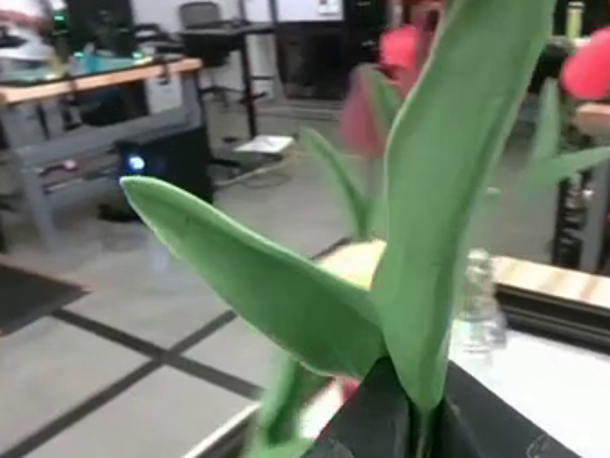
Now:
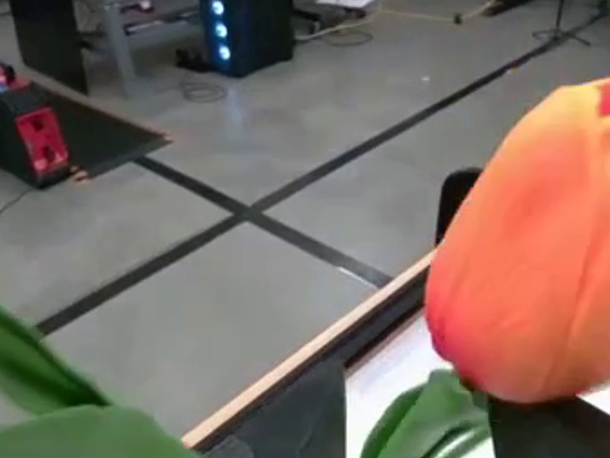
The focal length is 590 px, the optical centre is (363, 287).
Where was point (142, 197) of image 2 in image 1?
[57, 350]
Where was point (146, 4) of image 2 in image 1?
[70, 164]
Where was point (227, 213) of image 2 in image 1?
[146, 358]
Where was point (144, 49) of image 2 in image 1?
[65, 206]
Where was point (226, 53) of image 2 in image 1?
hidden
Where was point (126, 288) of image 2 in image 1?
[34, 448]
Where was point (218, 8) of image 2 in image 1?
[137, 163]
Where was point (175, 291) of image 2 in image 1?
[87, 446]
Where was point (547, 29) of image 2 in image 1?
hidden
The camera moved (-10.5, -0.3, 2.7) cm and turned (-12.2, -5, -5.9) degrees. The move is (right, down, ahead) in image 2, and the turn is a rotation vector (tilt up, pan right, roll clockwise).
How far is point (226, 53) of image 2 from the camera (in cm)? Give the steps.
Same point in image 1: hidden, so can't triangulate
Depth ≈ 329.5 cm
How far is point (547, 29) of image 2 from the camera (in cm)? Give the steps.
Same point in image 1: hidden, so can't triangulate
Depth ≈ 400.7 cm
